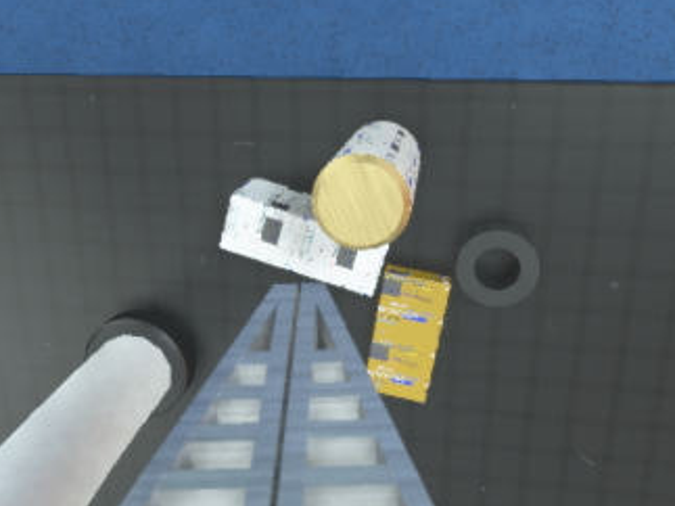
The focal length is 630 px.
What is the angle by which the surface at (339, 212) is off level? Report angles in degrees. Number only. 0
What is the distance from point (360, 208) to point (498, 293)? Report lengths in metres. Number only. 0.170
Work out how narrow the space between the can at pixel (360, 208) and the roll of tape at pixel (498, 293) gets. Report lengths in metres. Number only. 0.056
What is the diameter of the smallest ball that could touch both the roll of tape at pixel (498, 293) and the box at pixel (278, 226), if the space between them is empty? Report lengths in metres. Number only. 0.050
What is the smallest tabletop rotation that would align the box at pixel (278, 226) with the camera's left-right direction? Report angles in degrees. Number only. 16
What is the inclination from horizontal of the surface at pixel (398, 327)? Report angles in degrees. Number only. 0
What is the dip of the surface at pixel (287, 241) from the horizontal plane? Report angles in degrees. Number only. 0
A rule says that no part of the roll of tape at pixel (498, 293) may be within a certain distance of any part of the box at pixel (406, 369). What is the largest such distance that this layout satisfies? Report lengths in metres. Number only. 0.006
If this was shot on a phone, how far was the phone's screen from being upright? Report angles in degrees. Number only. 69
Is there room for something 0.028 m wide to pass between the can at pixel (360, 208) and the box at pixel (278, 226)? no
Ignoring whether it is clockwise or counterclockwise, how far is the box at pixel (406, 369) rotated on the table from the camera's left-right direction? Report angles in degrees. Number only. 81
